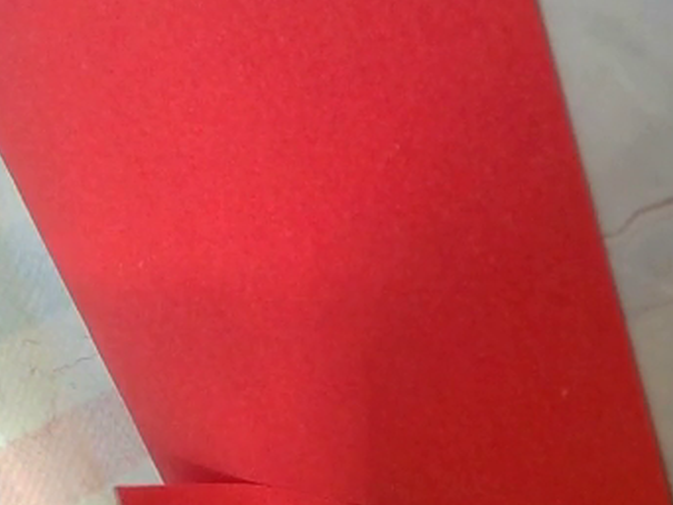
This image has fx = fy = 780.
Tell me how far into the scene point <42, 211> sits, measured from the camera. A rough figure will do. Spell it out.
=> Twelve centimetres
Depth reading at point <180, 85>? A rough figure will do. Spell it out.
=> Eight centimetres
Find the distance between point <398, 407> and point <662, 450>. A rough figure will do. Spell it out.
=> Three centimetres
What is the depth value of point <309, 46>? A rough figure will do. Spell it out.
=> Seven centimetres
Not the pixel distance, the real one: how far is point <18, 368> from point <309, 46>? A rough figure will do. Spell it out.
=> Thirteen centimetres
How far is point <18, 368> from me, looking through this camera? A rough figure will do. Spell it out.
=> Seventeen centimetres
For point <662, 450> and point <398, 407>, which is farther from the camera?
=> Point <398, 407>
